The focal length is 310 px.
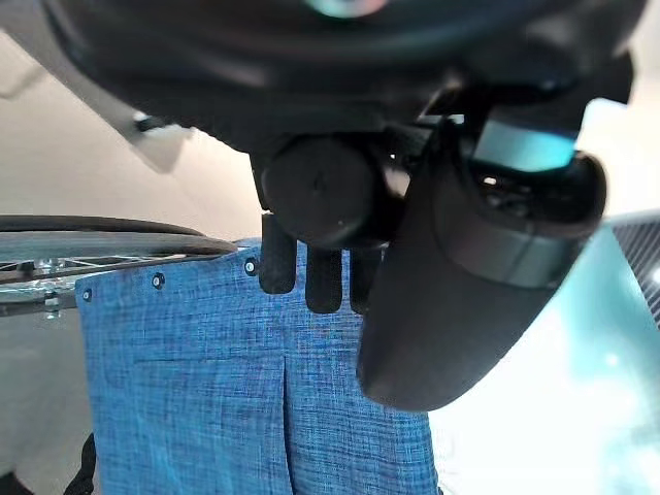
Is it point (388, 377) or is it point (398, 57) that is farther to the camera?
point (388, 377)

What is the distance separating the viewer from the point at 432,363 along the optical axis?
7.5cm

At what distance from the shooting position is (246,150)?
7.3cm

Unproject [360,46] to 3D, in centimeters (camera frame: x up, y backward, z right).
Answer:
(2.9, -4.2, 0.2)

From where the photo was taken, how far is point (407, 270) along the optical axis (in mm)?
67

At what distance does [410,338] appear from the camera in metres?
0.073

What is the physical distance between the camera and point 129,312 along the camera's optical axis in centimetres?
27.8

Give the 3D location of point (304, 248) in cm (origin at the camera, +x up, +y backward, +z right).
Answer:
(0.8, -19.5, -2.6)

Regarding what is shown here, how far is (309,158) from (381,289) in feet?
0.115

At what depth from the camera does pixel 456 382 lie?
77 mm

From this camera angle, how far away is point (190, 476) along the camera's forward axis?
25.6 centimetres

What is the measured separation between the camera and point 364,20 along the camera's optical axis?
0.131ft

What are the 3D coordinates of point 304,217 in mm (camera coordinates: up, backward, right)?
(11, -77, -10)

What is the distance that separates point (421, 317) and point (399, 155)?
1.49 inches

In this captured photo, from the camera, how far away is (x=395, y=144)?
7.3 centimetres

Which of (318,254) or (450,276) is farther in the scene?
(318,254)

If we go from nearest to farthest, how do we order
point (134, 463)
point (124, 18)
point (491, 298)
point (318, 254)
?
point (124, 18), point (491, 298), point (318, 254), point (134, 463)

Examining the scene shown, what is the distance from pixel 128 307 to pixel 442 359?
29.7 cm

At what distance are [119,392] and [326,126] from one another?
338 mm

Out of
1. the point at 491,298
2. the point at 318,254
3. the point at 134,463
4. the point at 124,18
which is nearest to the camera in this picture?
the point at 124,18

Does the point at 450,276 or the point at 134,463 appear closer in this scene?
the point at 450,276

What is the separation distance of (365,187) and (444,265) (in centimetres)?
2.5
